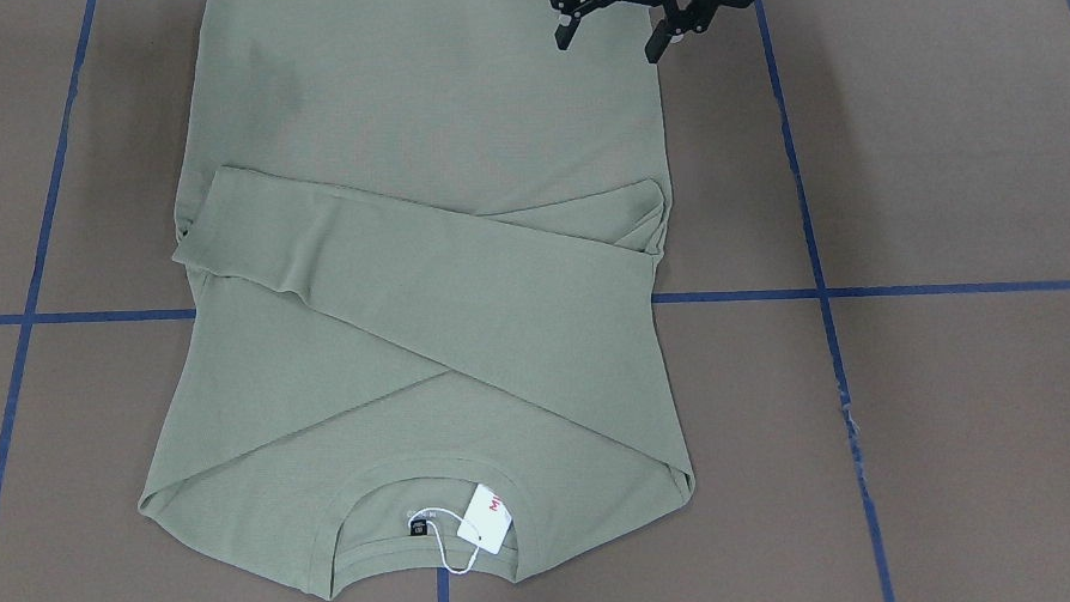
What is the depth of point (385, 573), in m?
0.726
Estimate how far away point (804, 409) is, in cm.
80.8
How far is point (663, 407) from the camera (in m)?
0.788
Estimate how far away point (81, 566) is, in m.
0.723
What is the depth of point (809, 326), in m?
0.846
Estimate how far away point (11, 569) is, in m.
0.723
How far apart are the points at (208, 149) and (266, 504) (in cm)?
37.4
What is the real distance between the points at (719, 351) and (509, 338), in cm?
21.3
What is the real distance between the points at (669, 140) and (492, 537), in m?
0.456
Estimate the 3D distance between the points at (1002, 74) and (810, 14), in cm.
23.3
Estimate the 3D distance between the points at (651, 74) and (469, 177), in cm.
25.0
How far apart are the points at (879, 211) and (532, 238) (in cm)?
38.6
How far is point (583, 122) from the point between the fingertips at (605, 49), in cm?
17.1
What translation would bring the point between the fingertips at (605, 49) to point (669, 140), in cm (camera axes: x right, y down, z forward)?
9.4, 7.4, 15.7
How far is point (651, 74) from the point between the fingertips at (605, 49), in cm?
20.7
